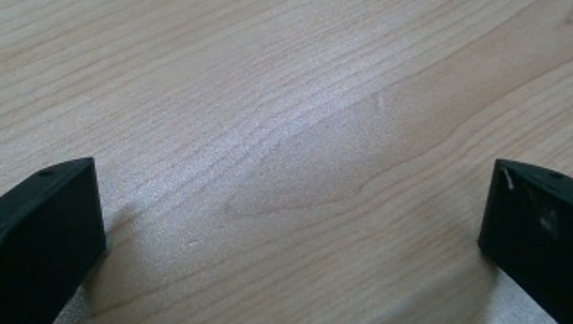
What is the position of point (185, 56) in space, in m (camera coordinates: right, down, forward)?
(-0.035, -0.036, 0.130)

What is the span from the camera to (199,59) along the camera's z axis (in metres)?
0.13

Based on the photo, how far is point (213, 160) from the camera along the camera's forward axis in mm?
118

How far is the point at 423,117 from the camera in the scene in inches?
5.30

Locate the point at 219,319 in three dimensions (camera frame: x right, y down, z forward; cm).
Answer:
(-1.8, 4.2, 10.2)

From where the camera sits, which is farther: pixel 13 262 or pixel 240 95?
pixel 240 95

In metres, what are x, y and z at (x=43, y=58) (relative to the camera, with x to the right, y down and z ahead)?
(-0.080, -0.034, 0.120)

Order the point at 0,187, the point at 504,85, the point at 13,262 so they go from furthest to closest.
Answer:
1. the point at 504,85
2. the point at 0,187
3. the point at 13,262

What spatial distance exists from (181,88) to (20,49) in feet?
0.18

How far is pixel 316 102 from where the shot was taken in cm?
13.1

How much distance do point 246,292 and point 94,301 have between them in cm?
4.0

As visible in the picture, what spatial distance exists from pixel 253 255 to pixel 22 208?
0.206 feet

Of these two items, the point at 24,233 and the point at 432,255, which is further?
the point at 432,255

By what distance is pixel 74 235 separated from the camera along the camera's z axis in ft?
0.24

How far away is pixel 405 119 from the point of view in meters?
0.13

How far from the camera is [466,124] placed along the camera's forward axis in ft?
0.45

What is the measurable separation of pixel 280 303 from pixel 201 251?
2.6 centimetres

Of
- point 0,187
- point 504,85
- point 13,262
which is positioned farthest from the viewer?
point 504,85

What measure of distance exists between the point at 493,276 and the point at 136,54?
131 millimetres

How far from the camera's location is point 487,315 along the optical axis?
4.55 inches

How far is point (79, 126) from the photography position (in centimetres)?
11.4

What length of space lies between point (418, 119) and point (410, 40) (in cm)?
3.2

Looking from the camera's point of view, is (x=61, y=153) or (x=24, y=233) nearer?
(x=24, y=233)
